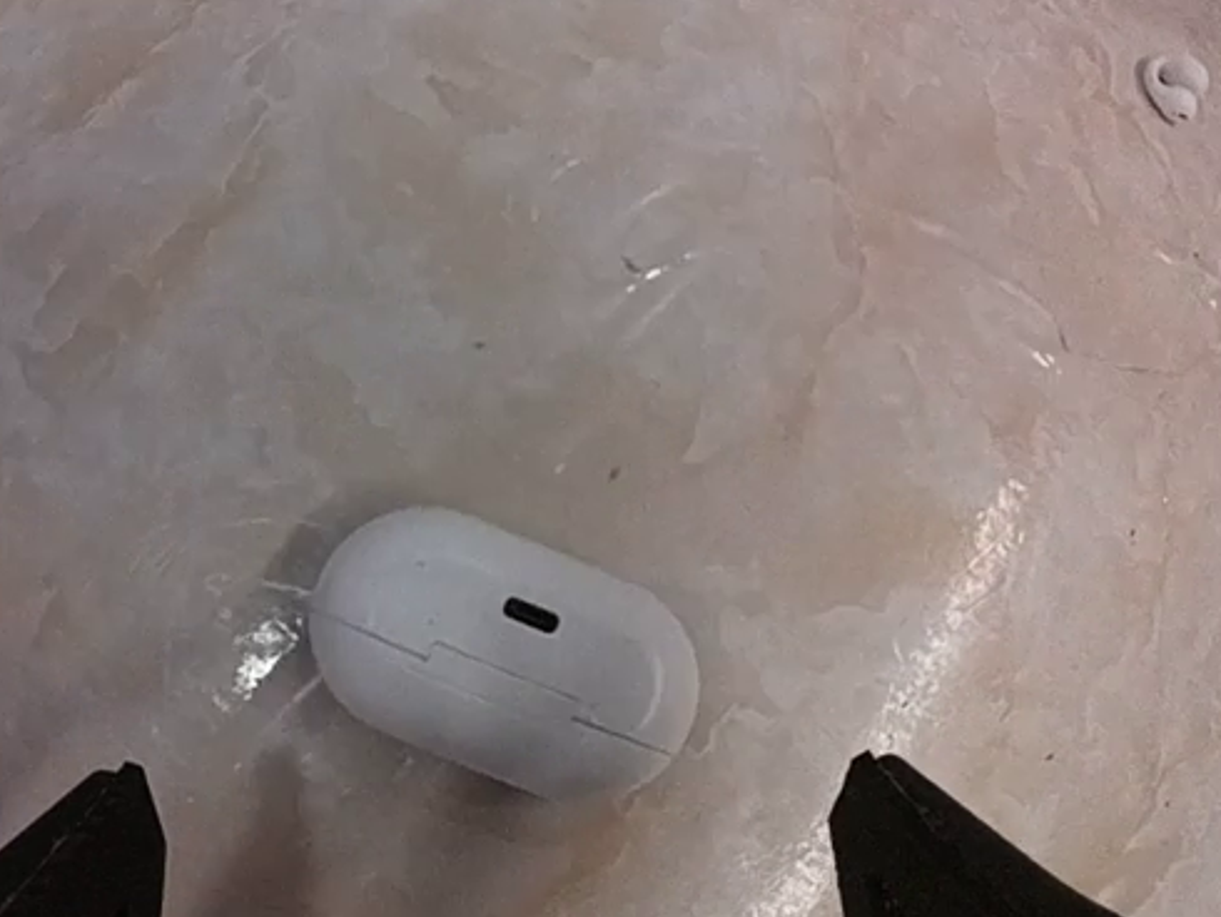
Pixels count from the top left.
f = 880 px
Input: What's the actual width across the white charging case?
(A) 3.8 cm (B) 5.6 cm
Output: (A) 3.8 cm
Input: distance from camera to the white charging case?
(A) 13.4 cm (B) 4.4 cm (C) 7.7 cm (D) 23.3 cm
Output: (A) 13.4 cm
